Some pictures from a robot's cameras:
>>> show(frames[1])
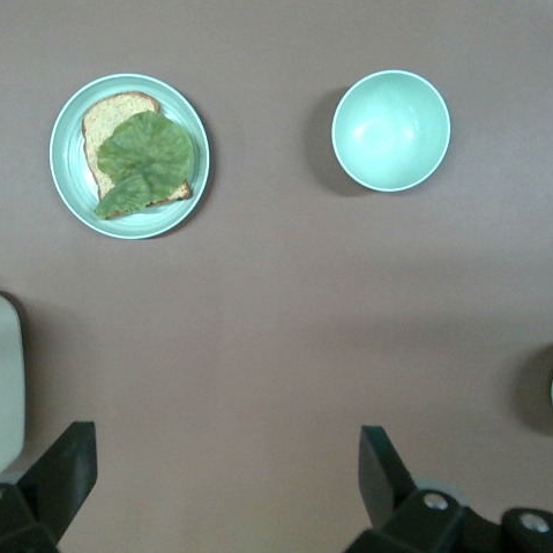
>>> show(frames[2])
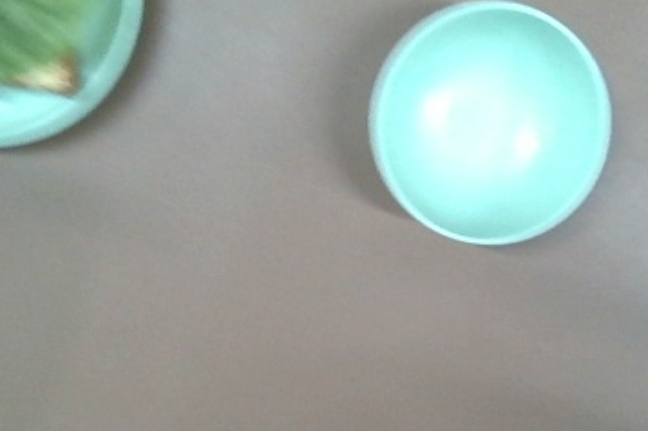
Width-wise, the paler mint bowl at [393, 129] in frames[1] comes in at 5.4 inches.
